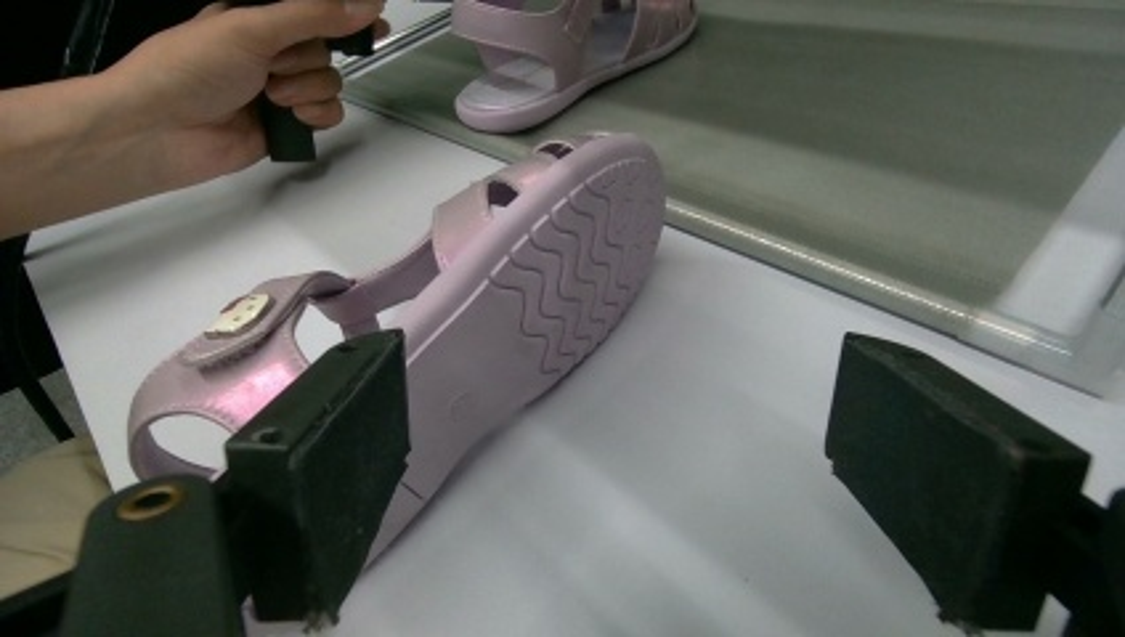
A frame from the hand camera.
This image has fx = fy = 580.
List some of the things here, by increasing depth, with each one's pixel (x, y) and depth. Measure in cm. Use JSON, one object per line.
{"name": "pink sandal", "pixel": [526, 269], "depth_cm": 14.4}
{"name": "pink sandal", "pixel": [537, 62], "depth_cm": 32.9}

